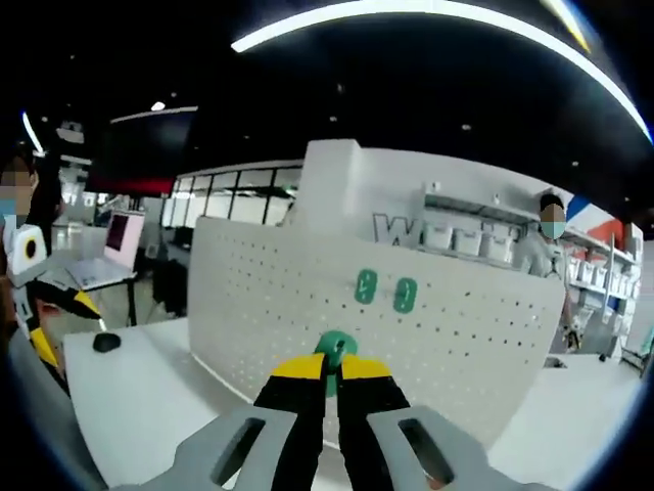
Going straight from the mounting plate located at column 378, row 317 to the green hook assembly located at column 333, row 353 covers 6.5 inches.
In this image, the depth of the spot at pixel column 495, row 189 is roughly 82.3 inches.
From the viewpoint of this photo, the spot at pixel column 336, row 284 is 11.5 inches away.
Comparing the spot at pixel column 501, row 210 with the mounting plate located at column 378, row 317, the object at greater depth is the spot at pixel column 501, row 210.
